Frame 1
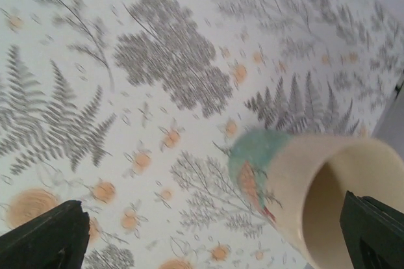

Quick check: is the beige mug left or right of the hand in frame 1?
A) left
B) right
B)
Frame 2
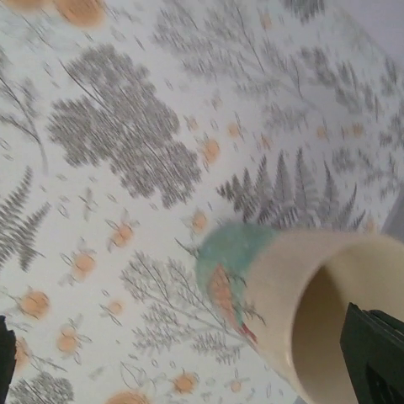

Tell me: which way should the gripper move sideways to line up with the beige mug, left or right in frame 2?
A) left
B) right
B)
